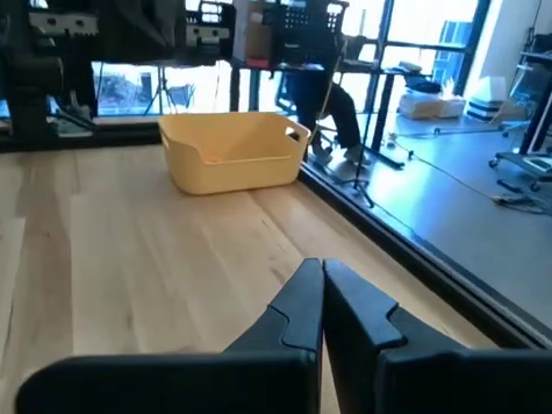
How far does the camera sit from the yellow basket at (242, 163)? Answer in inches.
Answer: 19.8 inches
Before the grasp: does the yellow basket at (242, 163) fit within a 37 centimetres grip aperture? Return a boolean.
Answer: true
